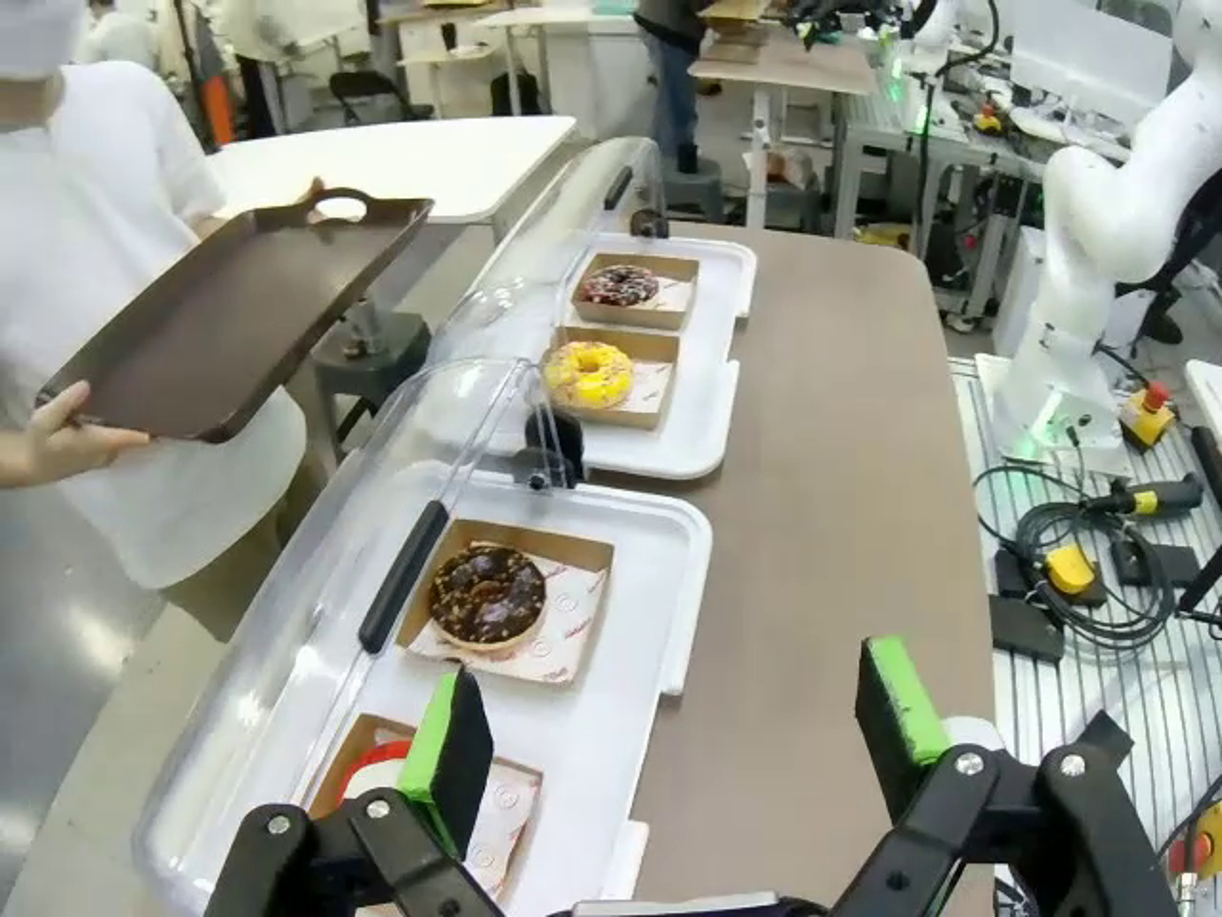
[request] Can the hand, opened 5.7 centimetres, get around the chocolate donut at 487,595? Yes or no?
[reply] No
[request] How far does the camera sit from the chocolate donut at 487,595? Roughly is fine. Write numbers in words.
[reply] Fifty-two centimetres
